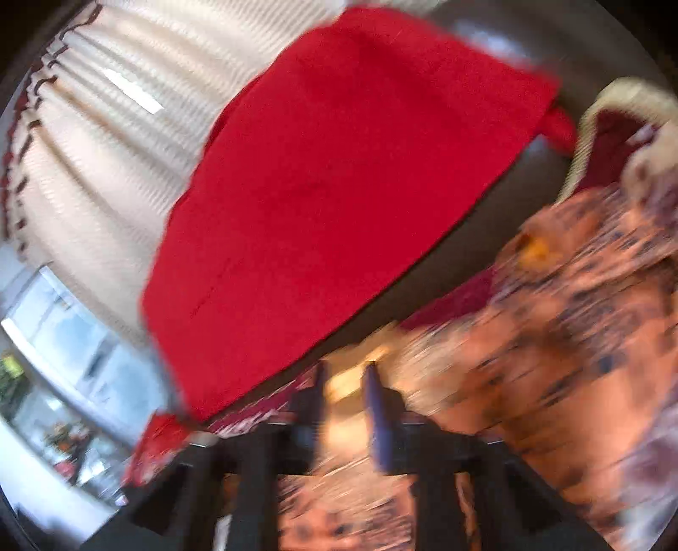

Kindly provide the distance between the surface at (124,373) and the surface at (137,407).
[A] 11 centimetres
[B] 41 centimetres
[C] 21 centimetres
[C] 21 centimetres
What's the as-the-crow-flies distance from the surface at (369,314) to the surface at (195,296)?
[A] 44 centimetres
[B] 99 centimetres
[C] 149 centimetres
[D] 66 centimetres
[A] 44 centimetres
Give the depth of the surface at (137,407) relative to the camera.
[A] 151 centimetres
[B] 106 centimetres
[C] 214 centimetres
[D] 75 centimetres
[B] 106 centimetres
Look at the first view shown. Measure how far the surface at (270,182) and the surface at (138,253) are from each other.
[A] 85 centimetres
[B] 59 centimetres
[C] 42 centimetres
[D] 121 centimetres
[A] 85 centimetres
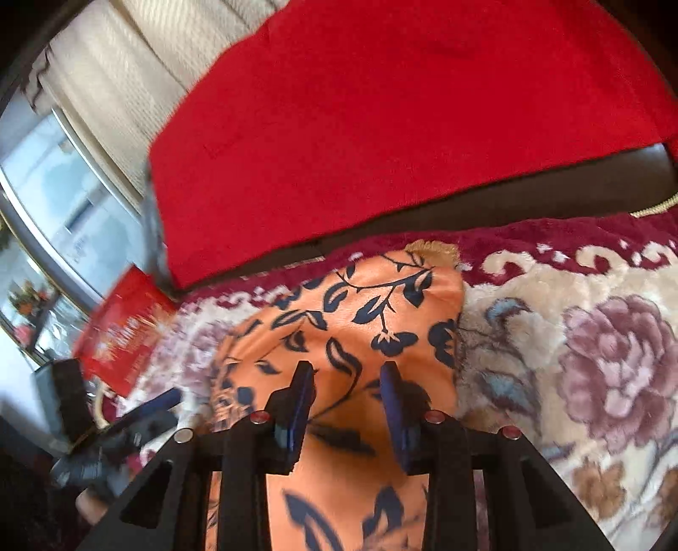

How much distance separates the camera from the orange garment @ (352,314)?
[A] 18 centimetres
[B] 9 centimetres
[A] 18 centimetres
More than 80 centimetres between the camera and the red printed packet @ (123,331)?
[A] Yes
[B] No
[B] No
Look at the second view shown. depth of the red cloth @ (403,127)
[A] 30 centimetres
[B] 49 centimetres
[A] 30 centimetres
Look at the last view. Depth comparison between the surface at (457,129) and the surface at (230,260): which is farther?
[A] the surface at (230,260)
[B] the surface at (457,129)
[A] the surface at (230,260)
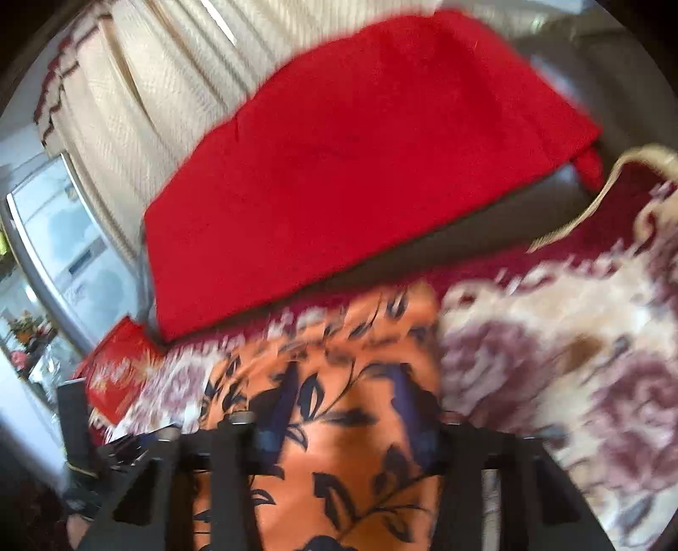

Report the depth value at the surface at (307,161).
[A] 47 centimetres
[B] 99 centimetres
[A] 47 centimetres
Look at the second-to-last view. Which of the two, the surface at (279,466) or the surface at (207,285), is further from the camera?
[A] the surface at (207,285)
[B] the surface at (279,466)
[A] the surface at (207,285)
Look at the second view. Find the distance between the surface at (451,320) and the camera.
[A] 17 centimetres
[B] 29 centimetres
[A] 17 centimetres
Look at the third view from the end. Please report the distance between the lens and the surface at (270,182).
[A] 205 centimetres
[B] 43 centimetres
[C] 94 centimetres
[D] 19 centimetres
[B] 43 centimetres
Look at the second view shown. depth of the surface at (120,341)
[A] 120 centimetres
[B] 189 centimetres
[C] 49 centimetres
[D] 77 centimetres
[C] 49 centimetres
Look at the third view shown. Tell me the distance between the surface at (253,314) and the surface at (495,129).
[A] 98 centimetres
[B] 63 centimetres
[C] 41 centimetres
[B] 63 centimetres
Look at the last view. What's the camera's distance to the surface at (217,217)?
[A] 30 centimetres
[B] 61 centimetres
[B] 61 centimetres
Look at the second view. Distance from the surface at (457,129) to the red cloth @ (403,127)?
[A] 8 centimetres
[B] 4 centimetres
[A] 8 centimetres
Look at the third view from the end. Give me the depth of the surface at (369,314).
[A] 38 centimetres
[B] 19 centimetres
[A] 38 centimetres
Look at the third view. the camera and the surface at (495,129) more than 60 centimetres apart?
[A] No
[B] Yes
[A] No
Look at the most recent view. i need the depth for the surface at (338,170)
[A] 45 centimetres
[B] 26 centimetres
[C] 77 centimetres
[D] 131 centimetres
[A] 45 centimetres
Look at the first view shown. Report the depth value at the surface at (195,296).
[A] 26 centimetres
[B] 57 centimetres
[B] 57 centimetres
